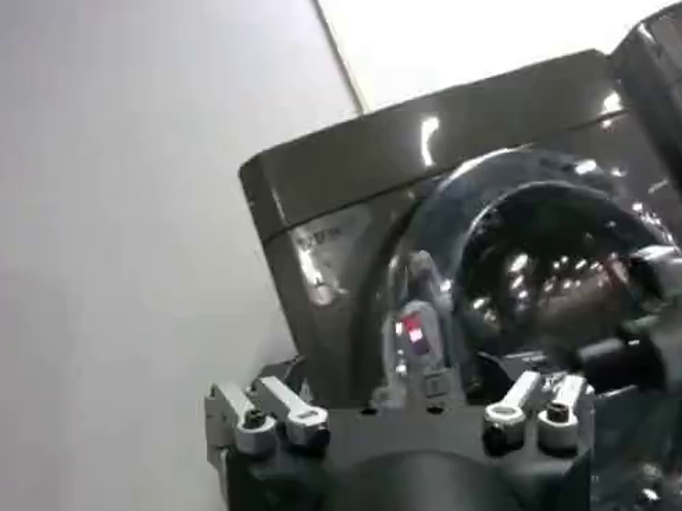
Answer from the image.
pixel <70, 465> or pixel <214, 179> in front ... Pixel <70, 465>.
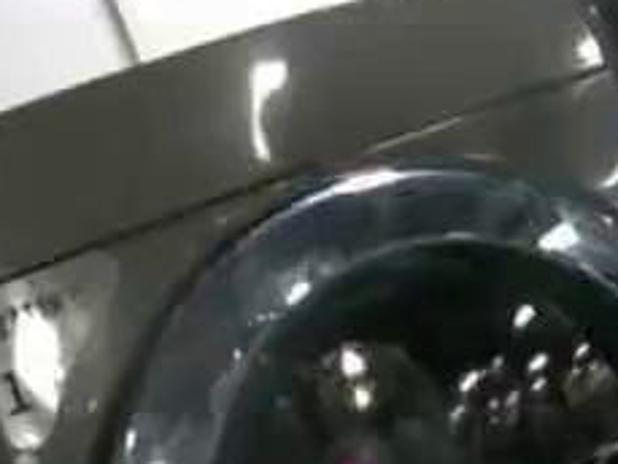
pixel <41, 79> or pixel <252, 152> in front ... Pixel <252, 152>.
